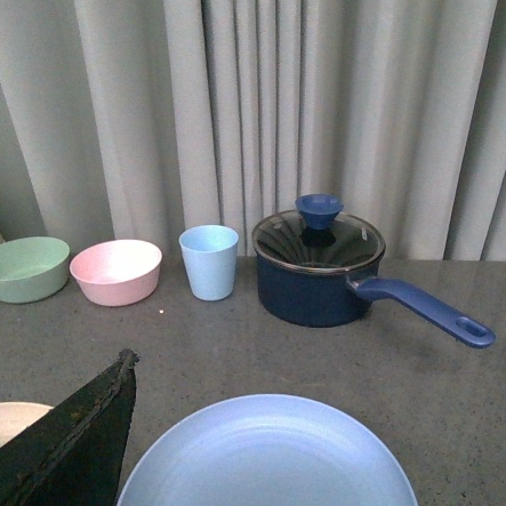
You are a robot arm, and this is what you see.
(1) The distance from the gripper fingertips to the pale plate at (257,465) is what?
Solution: Approx. 12.9 in.
